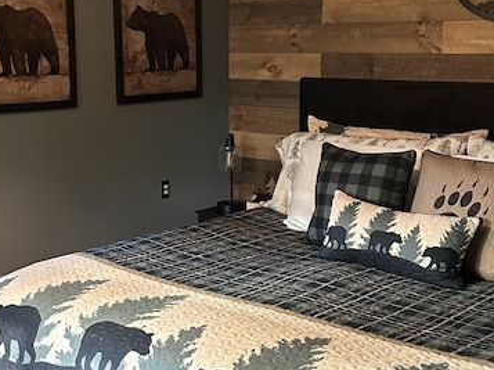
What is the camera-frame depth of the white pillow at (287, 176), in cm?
351.4
